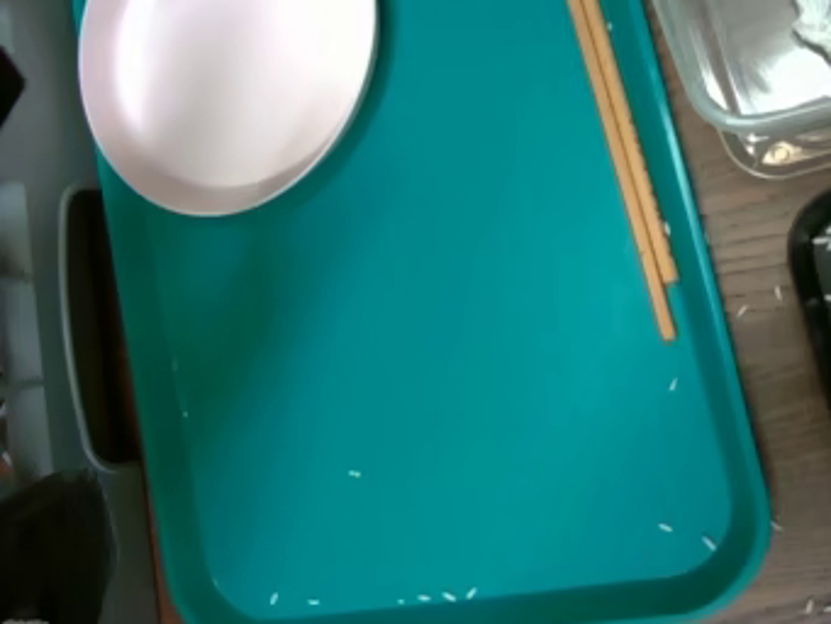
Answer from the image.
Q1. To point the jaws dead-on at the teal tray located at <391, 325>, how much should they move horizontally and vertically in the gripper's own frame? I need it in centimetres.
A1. 4.8 centimetres left, 13.5 centimetres down

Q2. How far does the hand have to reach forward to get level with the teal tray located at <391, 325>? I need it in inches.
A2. about 10.1 inches

